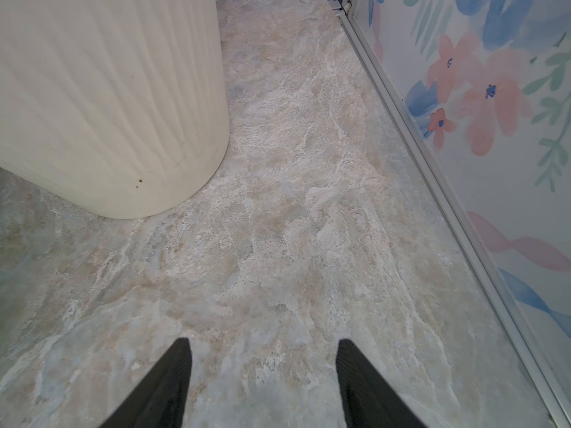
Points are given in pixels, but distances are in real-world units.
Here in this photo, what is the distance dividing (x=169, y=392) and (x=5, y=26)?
150 millimetres

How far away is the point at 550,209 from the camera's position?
244 mm

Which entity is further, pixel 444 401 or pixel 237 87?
pixel 237 87

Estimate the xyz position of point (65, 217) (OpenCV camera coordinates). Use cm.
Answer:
(-25.2, 0.4, 25.5)

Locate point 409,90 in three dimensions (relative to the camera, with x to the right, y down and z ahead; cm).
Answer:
(18.9, -17.8, 38.5)

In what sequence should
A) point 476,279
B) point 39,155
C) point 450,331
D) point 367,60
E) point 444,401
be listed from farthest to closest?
point 367,60 → point 476,279 → point 450,331 → point 444,401 → point 39,155

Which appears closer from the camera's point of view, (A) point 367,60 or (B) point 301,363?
(B) point 301,363

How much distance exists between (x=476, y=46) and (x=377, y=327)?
30.2 cm

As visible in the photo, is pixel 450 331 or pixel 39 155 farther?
pixel 450 331

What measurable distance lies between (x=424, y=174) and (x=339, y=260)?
6.31 inches

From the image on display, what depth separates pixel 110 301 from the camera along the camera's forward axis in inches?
8.87

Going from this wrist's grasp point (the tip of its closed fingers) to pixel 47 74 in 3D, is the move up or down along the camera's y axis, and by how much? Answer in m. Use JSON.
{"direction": "up", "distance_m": 0.116}

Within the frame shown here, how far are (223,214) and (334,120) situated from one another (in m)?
0.190

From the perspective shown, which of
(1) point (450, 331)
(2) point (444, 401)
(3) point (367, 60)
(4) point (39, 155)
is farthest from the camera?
(3) point (367, 60)

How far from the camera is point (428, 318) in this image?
241 mm

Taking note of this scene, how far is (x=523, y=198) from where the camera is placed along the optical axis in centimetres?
26.3

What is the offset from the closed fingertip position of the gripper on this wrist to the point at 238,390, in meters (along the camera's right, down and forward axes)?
(-0.035, 0.093, 0.112)

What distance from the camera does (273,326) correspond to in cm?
22.8

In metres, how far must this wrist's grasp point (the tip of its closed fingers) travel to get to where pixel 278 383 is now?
0.147

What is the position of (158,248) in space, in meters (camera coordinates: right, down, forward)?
(-0.137, 0.035, 0.249)

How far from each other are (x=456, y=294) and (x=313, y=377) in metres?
0.162

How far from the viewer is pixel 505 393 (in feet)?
0.731

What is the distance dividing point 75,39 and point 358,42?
425 millimetres

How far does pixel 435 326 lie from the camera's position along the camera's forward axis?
0.239 metres

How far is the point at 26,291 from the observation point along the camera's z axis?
223 millimetres

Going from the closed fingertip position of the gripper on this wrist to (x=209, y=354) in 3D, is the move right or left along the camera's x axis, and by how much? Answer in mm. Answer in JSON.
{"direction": "left", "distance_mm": 64}

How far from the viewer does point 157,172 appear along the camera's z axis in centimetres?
20.7
